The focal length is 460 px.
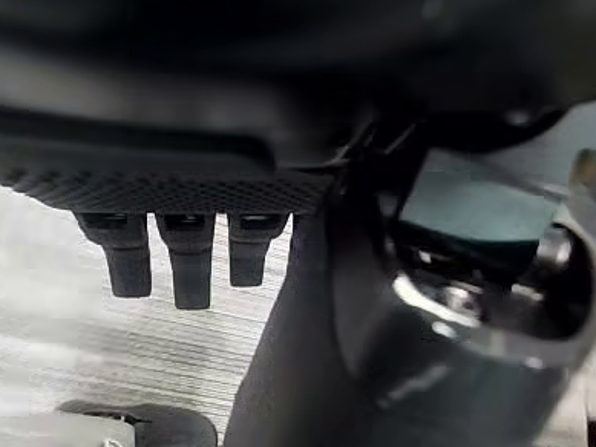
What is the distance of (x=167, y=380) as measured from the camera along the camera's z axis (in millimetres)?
525

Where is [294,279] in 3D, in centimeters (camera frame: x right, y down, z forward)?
(-0.1, 0.7, 6.1)

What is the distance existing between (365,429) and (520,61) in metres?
0.042

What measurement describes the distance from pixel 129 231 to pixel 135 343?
17.55 inches

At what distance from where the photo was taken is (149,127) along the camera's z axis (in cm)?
5.4

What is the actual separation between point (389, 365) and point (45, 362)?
1.831 feet

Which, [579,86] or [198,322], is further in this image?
[198,322]

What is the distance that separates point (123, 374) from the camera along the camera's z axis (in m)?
0.513

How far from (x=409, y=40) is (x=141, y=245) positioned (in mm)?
109

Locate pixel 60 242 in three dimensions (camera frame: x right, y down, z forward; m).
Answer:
(-0.280, 0.022, 0.518)

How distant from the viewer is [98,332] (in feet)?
1.681

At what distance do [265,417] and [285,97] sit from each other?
0.042 metres

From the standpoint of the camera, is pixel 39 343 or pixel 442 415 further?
pixel 39 343

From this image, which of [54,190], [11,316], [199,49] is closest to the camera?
[199,49]

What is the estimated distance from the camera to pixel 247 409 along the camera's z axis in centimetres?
6.8

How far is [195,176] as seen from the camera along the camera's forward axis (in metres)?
0.067

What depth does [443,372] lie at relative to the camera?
0.152 feet

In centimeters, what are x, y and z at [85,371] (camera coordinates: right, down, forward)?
(-24.8, 17.2, 50.3)

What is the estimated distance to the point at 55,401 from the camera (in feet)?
1.616

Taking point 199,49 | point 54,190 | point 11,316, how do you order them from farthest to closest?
point 11,316, point 54,190, point 199,49

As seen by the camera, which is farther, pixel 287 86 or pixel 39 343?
pixel 39 343

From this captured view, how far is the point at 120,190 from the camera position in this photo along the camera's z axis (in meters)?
0.072
